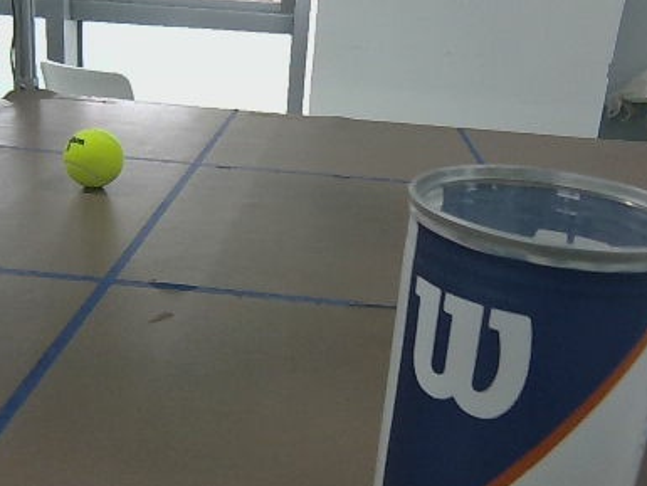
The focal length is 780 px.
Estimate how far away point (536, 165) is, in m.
1.00
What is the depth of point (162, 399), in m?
0.46
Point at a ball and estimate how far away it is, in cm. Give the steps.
Position in the image: (93, 157)
Edges: (64, 158), (123, 158)
Size in pixels = 123 - 64 = 59 px
True size ~ 5.9 cm
Depth = focal length * true size / size in pixels = 780 * 5.9 / 59 = 78.0 cm
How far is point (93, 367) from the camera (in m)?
0.49
